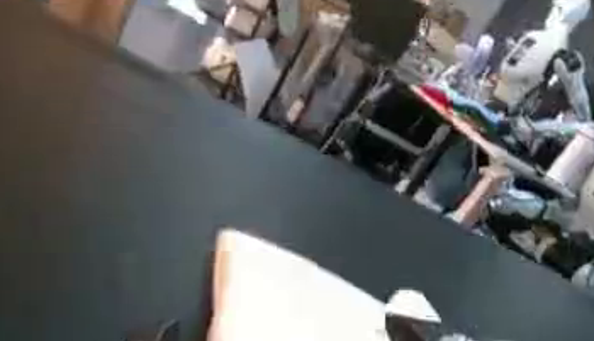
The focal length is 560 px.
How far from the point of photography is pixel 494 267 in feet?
2.098

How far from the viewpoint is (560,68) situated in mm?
2894

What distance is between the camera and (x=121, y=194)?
1.110 feet

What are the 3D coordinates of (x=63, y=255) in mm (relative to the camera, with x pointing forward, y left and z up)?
(260, 112, -41)

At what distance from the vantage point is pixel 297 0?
12.911 feet

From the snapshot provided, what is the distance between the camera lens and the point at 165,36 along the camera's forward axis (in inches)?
179.59

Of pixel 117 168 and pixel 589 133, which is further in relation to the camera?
pixel 589 133

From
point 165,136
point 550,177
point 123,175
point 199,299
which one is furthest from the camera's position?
point 550,177

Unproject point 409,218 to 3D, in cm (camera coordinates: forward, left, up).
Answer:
(62.1, -12.3, -5.3)

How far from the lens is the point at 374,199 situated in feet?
2.011

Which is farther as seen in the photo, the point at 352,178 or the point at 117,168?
the point at 352,178

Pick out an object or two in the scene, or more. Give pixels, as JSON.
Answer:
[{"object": "shirt", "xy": [280, 307]}]

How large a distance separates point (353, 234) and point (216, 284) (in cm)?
20.6

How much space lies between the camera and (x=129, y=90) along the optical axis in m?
0.496

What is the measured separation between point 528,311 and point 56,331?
1.598 feet

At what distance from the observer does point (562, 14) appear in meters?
2.997

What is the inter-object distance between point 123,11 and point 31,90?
64.9 centimetres

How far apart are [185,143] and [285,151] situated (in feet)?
0.485
